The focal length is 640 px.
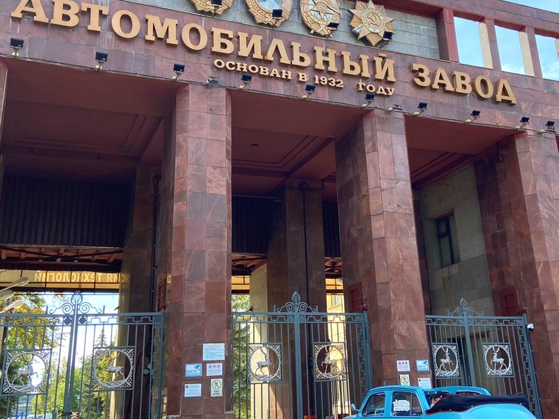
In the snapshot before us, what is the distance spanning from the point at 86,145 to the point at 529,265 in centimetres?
1305

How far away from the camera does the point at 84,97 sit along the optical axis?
15.2 m

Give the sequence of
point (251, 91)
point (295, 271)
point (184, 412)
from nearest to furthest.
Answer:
point (184, 412), point (251, 91), point (295, 271)

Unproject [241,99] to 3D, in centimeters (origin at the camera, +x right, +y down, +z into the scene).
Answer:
(-92, -268, 1553)

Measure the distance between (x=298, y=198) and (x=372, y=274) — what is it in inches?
287

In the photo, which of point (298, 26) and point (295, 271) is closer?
point (298, 26)

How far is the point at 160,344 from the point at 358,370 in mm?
5501

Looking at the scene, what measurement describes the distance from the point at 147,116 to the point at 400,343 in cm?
845

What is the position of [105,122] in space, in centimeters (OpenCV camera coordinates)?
(-476, -240, 1765)

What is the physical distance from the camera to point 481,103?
697 inches

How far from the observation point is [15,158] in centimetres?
1969

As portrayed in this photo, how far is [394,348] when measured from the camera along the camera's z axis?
1472 centimetres

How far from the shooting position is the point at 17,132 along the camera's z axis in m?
17.9

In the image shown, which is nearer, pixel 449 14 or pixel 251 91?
pixel 251 91

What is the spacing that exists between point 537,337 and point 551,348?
55cm

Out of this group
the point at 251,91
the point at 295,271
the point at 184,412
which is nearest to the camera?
the point at 184,412

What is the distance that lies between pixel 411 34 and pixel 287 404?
12374mm

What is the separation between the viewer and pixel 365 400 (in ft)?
36.4

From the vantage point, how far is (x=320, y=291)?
21.6 metres

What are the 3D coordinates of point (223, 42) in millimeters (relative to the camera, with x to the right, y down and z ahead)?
(-1340, -4000, 15199)

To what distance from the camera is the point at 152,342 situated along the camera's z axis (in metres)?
13.8

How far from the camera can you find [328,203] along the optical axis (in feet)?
80.5
